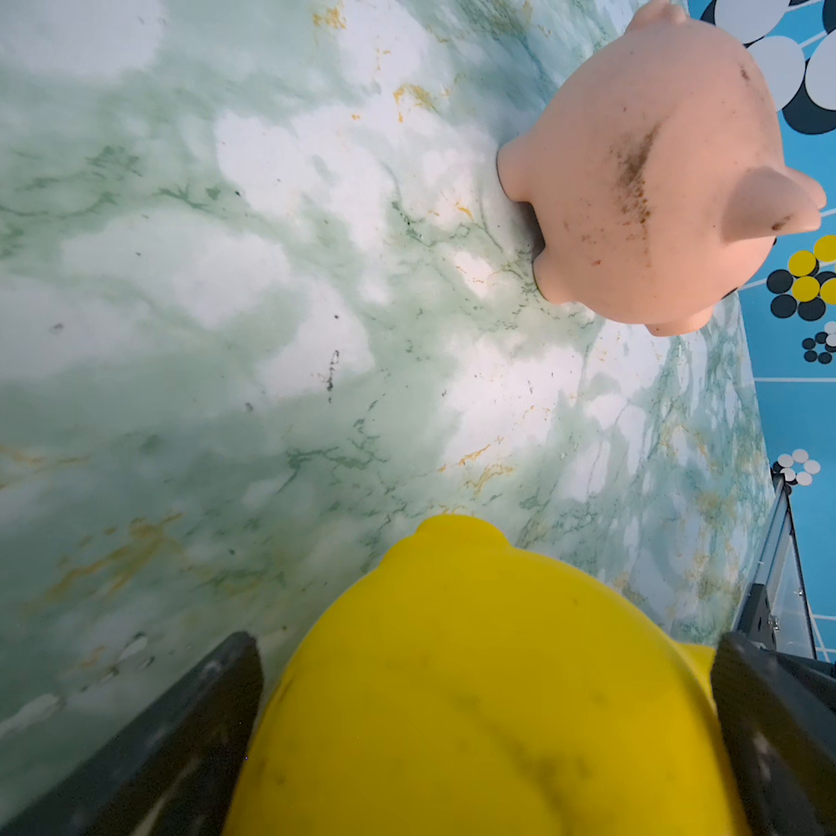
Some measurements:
tool tip to the pale pink piggy bank: 15.8 centimeters
